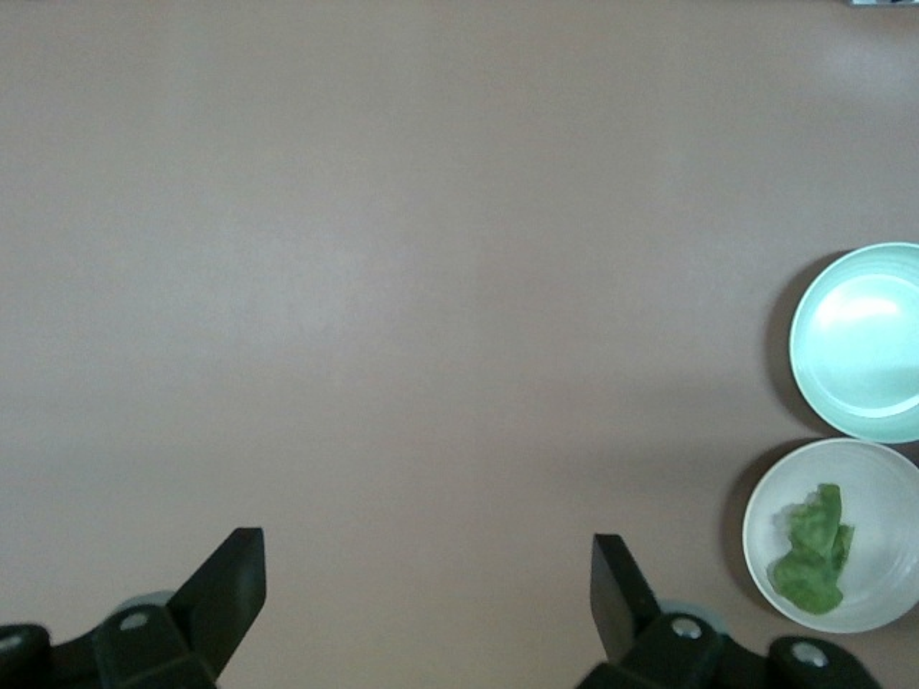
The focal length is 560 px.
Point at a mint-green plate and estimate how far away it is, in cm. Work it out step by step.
Location: (853, 345)
Edges: (854, 251), (854, 435)
Size in pixels = 435 - 251 = 184 px
Actual size ≈ 18.3 cm
Distance = focal length · actual size / size in pixels = 560 · 18.3 / 184 = 55.7 cm
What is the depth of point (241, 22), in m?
0.577
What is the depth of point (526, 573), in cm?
59.0
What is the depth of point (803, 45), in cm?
56.2
